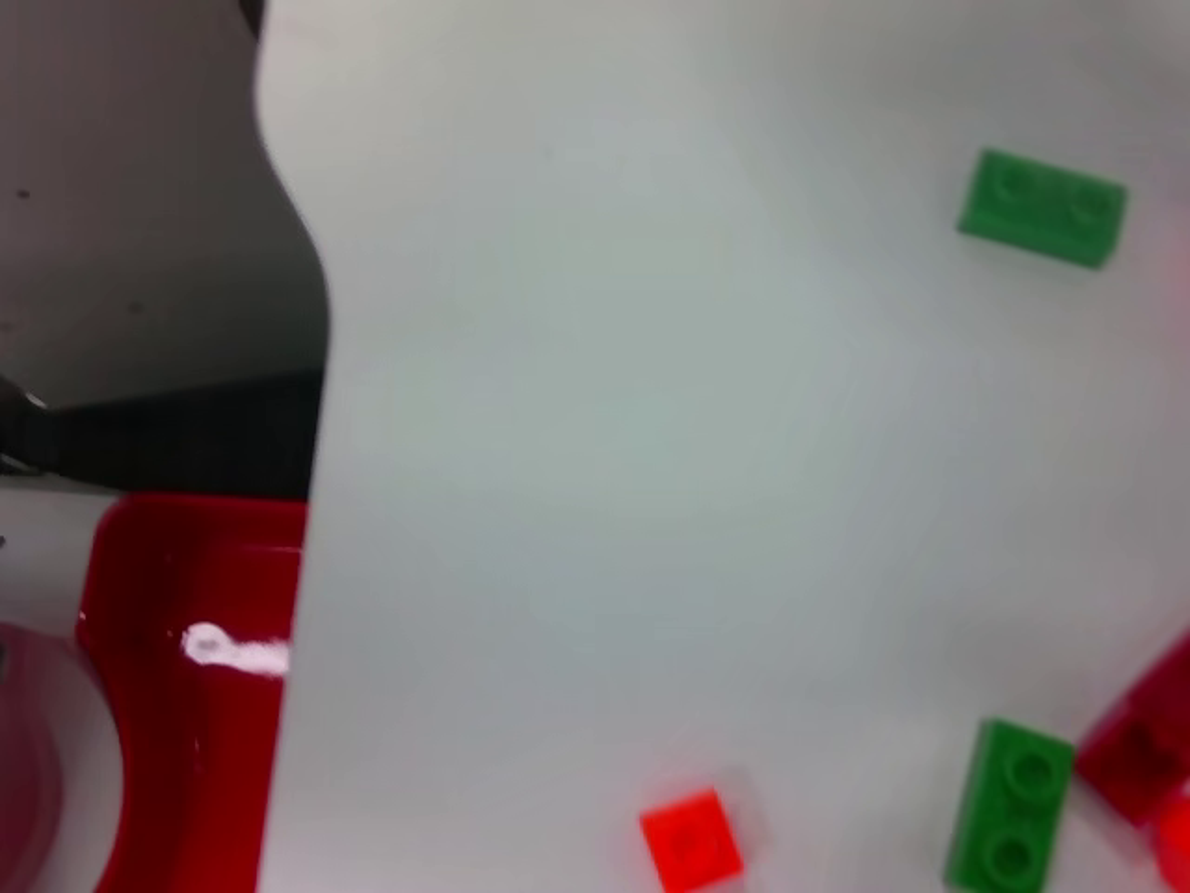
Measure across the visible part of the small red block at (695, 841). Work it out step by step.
Physical size ≈ 1.5 cm
Opposite edges: (652, 857), (729, 830)
Size in pixels = √((729 − 652)² + (857 − 830)²) = 82 px
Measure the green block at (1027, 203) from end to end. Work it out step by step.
Physical size ≈ 3.1 cm
Opposite edges: (972, 188), (1120, 230)
Size in pixels = √((1120 − 972)² + (230 − 188)²) = 154 px
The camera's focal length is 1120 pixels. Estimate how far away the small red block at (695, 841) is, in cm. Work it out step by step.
Depth = focal length × physical size ÷ size in pixels = 1120 × 1.5 ÷ 82 = 20.5 cm
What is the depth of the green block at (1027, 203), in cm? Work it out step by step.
Depth = focal length × physical size ÷ size in pixels = 1120 × 3.1 ÷ 154 = 22.5 cm
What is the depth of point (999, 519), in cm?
22.9
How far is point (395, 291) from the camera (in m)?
0.25
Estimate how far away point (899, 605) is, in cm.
22.5
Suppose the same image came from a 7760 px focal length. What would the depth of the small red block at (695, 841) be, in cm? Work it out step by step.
Depth = focal length × physical size ÷ size in pixels = 7760 × 1.5 ÷ 82 = 142.0 cm
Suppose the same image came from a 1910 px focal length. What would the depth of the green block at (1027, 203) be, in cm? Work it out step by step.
Depth = focal length × physical size ÷ size in pixels = 1910 × 3.1 ÷ 154 = 38.4 cm
